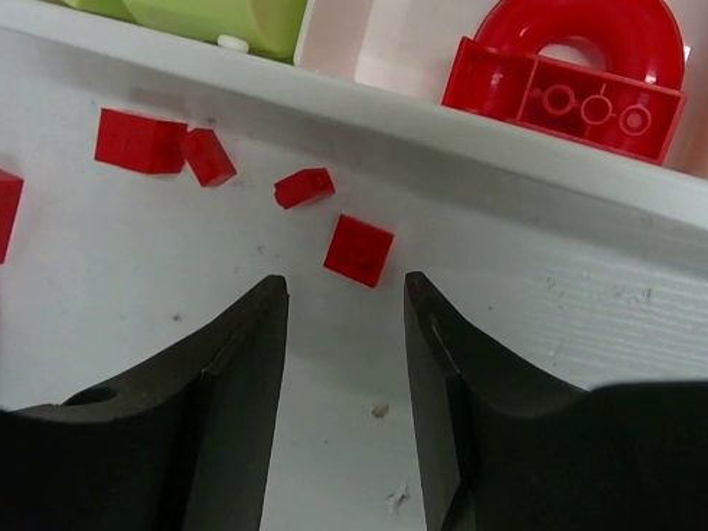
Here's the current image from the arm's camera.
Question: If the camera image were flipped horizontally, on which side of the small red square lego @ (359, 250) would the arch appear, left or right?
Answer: Left

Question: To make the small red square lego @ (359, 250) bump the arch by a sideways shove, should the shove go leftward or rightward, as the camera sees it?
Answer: Rightward

